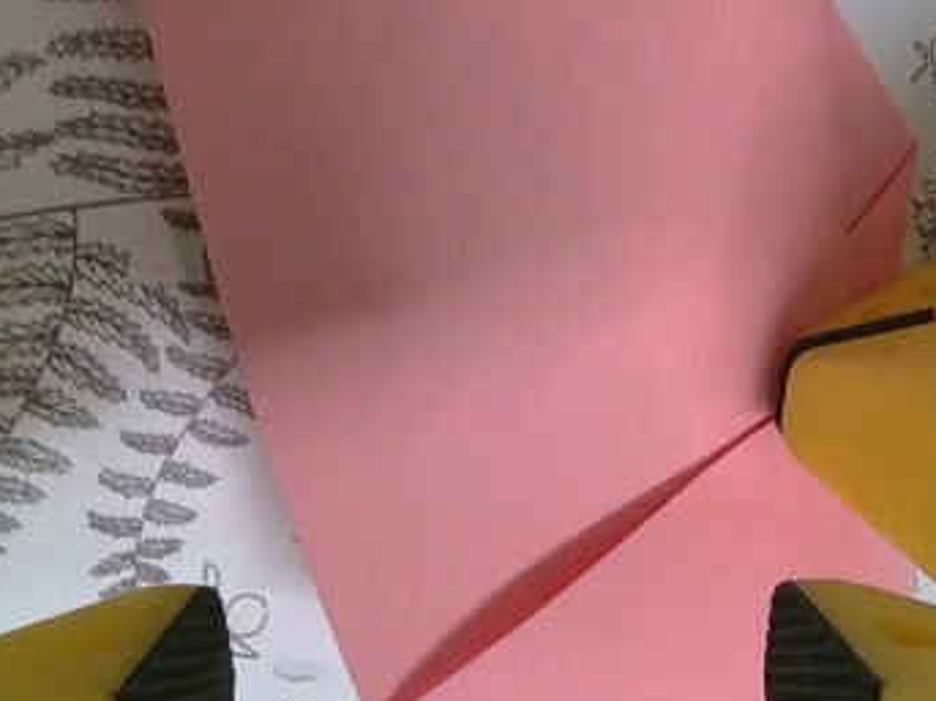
1. Where along the depth axis is the paper at (x=544, y=143), counting from the camera? Round it.
I'd say 13 cm.
2. In tool terms, how much left/right and up/down until the tool tip points at the paper at (x=544, y=143)? Round it.
The move is 1 cm to the right and 3 cm up.
